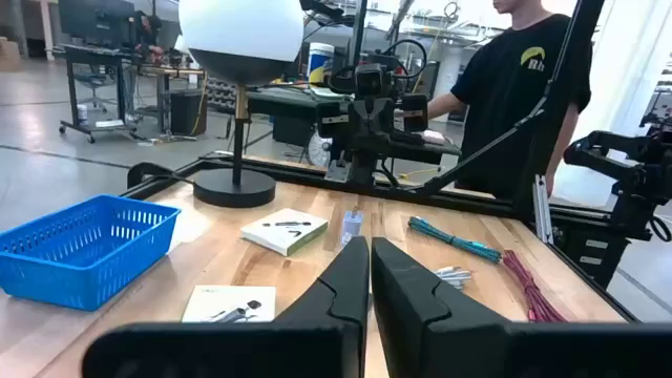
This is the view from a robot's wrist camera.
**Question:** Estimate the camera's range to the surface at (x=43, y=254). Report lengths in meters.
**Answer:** 0.34 m

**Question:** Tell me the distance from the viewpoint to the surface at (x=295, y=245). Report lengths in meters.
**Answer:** 0.40 m

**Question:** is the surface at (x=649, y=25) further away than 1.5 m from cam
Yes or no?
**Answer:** Yes

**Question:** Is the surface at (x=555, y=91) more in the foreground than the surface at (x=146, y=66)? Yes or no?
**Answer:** Yes

